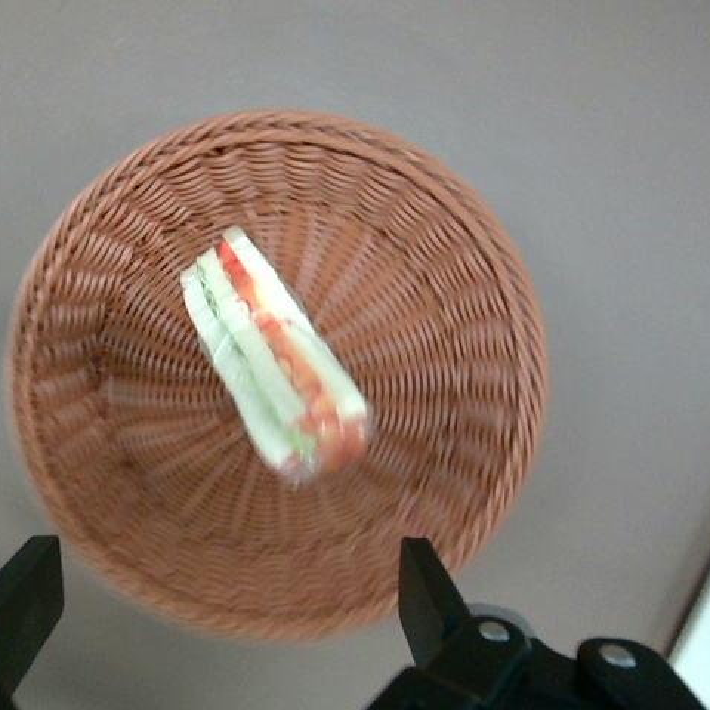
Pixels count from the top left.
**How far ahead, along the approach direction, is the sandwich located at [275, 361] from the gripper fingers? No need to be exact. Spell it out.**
ten centimetres

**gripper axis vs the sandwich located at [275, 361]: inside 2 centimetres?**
no

